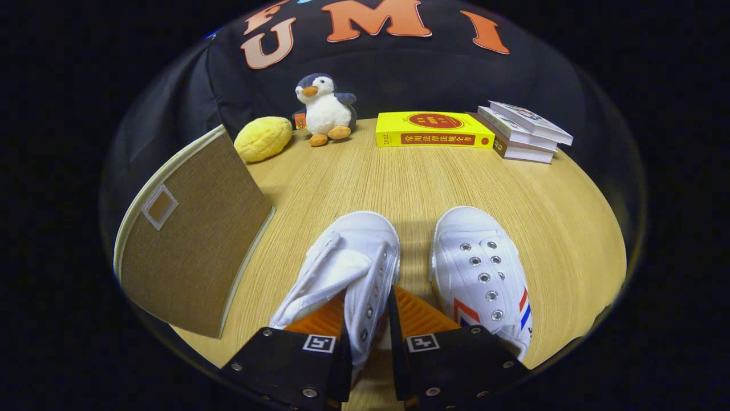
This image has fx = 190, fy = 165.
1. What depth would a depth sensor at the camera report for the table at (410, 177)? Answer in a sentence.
Its depth is about 28.2 cm.
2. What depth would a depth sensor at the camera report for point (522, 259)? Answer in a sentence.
Its depth is about 15.6 cm.
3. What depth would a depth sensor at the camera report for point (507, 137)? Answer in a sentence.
Its depth is about 29.0 cm.
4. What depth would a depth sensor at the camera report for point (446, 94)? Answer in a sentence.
Its depth is about 45.7 cm.
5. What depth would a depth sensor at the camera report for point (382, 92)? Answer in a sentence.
Its depth is about 50.4 cm.
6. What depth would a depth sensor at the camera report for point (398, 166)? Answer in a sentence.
Its depth is about 30.7 cm.
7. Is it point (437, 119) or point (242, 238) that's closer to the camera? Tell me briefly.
point (242, 238)
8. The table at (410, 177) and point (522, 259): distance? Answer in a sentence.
That's roughly 21.0 cm.
